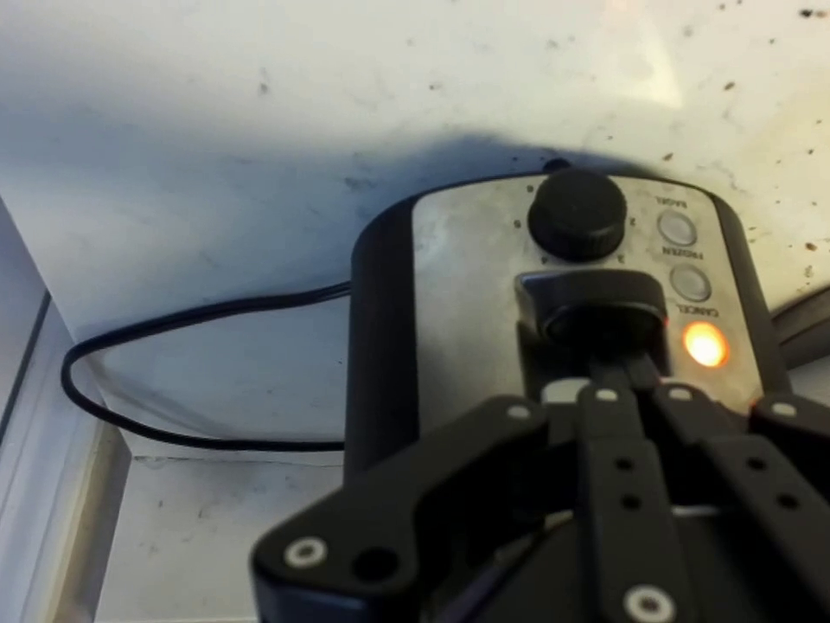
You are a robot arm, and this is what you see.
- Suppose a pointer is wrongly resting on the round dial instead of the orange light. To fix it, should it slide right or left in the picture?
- Right.
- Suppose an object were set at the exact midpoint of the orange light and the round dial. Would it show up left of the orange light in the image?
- Yes.
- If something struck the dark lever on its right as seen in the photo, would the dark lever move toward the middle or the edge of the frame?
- The middle.
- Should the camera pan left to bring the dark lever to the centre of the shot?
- No.
